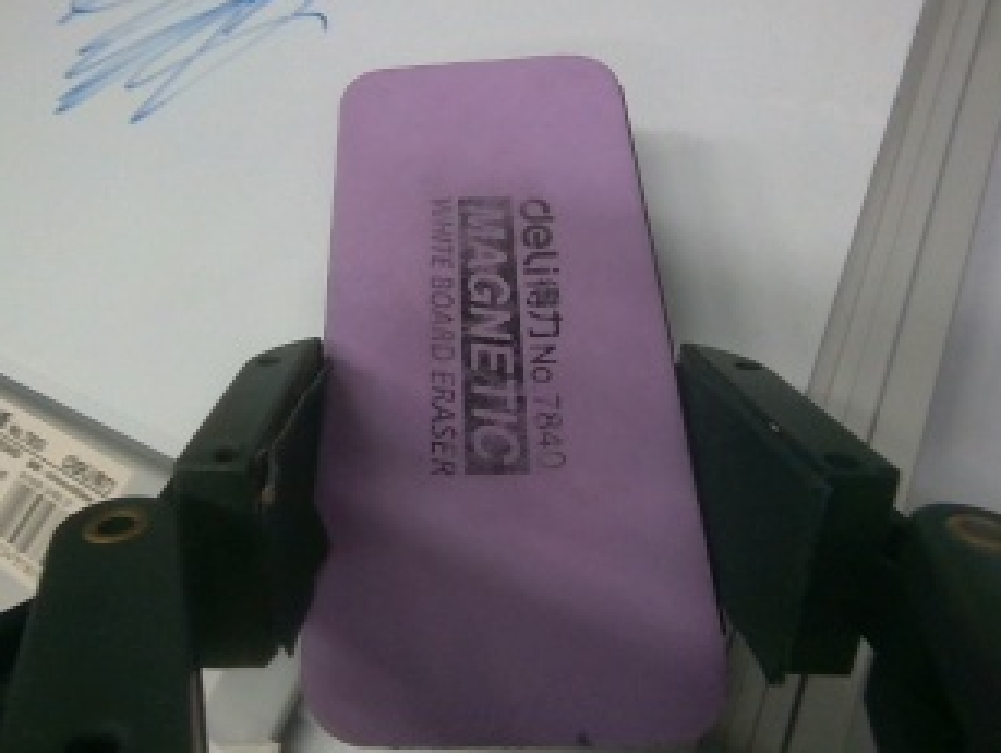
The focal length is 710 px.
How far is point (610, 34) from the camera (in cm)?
17.3
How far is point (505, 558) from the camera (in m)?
0.080
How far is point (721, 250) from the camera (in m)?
0.139
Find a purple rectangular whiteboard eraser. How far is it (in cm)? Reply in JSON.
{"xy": [511, 630], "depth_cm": 7.8}
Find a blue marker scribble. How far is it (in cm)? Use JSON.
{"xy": [191, 14], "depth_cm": 24.0}
